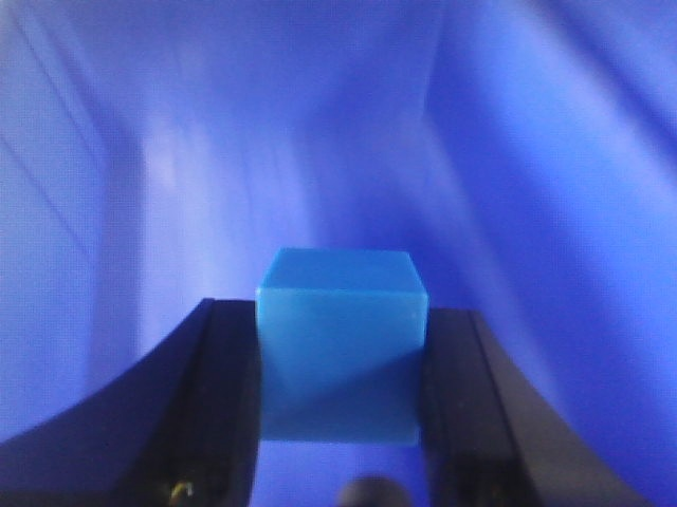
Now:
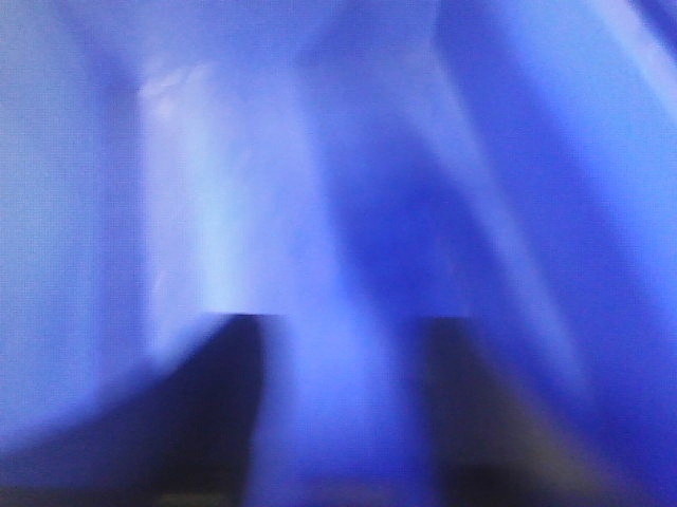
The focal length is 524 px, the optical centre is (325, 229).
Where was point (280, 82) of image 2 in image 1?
[278, 148]
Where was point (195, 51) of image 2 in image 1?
[197, 119]
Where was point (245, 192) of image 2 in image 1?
[242, 254]
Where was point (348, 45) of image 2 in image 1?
[343, 114]
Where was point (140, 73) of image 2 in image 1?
[144, 138]
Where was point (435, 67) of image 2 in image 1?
[426, 135]
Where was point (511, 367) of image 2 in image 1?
hidden
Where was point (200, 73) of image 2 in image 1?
[201, 139]
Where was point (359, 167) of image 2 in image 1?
[352, 230]
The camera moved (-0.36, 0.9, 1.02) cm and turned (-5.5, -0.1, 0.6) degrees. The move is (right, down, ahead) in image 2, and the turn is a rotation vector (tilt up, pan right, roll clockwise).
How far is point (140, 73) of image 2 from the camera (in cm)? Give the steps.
Match in image 1: (144, 138)
Lens distortion: small
With the camera's turn undone = (144, 138) rotated by (5.5, 0.1, -0.6) degrees = (140, 87)
Disparity in y = 87 - 73 = 14 px
Pixels from centre = 87 - 229 = -142 px
Depth = (focal length × move down - pixels from centre × move ahead) / disparity = (524 × 0.9 - (-142) × 1.02) / 14 = (471.6 - (-144.84)) / 14 = 616.44 / 14 = 44.0 cm
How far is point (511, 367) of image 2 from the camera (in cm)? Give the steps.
Match in image 1: hidden, so can't triangulate
Depth by eye ≈ 32.2 cm
